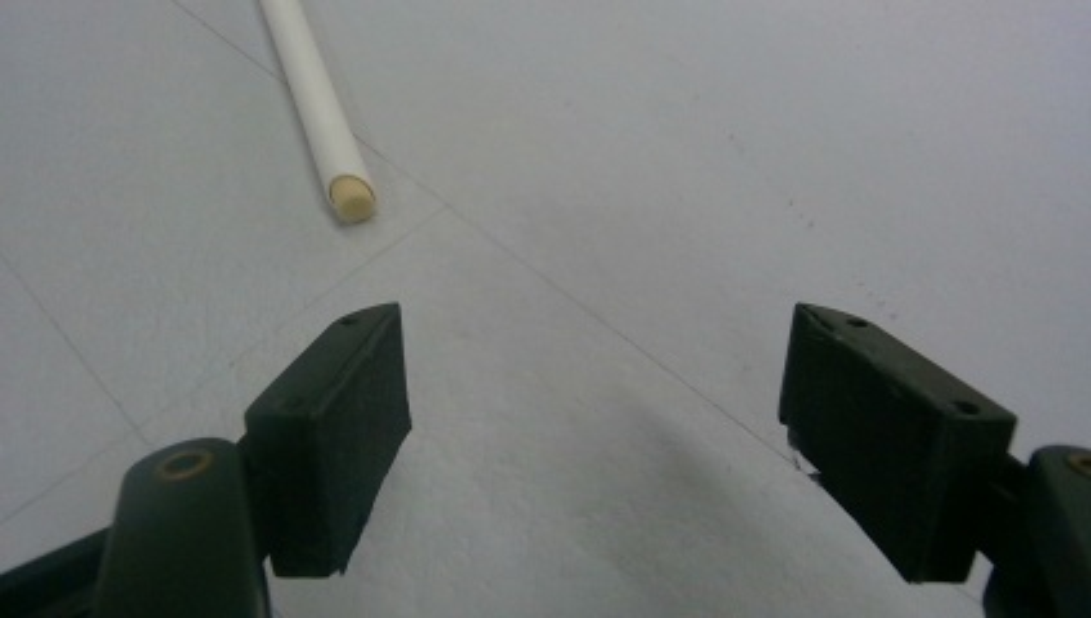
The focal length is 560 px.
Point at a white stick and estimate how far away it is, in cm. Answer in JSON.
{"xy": [346, 181], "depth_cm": 14.9}
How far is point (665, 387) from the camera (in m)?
0.135
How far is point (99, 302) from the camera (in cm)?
13.8
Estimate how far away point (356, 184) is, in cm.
14.9
